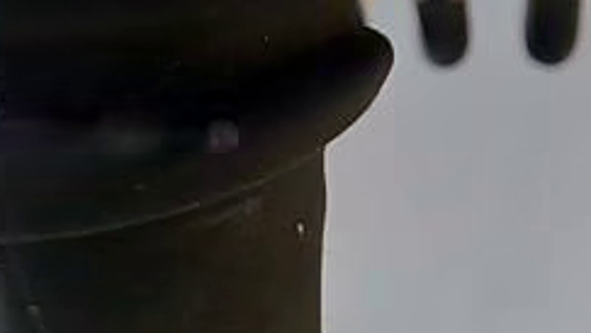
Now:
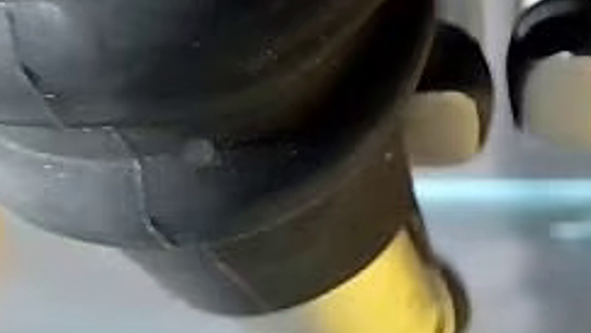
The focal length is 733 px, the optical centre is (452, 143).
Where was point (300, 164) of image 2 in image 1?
on the gripper
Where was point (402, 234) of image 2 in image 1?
on the gripper
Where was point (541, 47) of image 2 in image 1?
moved
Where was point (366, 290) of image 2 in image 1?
on the gripper
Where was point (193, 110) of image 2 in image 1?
on the gripper
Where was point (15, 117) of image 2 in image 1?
on the gripper
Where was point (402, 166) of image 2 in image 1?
on the gripper
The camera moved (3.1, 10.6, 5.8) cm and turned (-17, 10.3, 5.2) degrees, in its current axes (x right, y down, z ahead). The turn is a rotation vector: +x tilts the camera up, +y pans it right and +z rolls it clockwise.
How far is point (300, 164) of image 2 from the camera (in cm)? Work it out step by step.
Same point in image 1: it moves with the camera, so can't triangulate
Depth ≈ 7.3 cm
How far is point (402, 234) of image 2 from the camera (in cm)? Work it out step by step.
Same point in image 1: it moves with the camera, so can't triangulate
Depth ≈ 10.3 cm
